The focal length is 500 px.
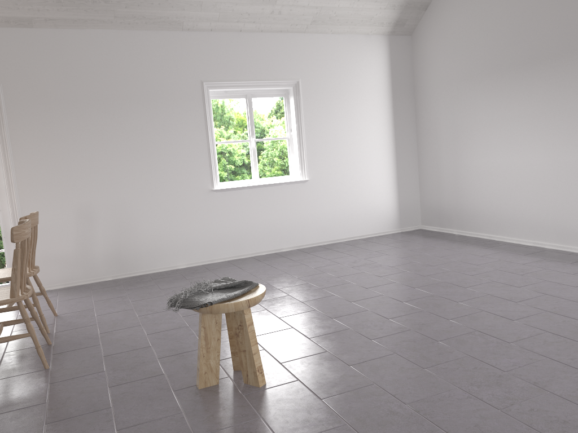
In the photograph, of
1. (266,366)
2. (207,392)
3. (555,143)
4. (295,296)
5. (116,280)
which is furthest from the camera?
(116,280)

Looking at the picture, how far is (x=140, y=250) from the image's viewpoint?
554 centimetres

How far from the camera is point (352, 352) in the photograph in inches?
115

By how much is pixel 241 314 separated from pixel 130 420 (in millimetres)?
712

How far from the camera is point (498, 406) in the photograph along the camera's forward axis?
219 centimetres

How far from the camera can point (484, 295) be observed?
3783 mm

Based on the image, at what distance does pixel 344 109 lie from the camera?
6.42 m

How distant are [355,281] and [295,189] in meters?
2.04

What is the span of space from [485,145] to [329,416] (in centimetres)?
447

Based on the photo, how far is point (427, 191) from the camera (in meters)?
6.85

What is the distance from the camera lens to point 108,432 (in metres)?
2.26

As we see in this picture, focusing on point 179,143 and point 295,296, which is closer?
point 295,296

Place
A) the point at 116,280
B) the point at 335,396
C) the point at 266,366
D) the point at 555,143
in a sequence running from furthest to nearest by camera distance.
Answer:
the point at 116,280 → the point at 555,143 → the point at 266,366 → the point at 335,396

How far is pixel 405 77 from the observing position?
6.76 m

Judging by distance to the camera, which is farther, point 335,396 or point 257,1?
point 257,1

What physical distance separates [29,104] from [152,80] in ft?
4.12

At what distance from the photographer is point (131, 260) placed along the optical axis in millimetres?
5505

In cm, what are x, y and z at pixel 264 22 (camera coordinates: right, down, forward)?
(-28, -224, 578)

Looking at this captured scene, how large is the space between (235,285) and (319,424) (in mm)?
887

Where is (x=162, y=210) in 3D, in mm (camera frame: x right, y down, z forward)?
(-1412, -66, 5601)

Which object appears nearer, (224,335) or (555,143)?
(224,335)

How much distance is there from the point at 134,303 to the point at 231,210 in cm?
188

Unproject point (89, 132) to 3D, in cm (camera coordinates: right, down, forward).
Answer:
(-209, -88, 524)
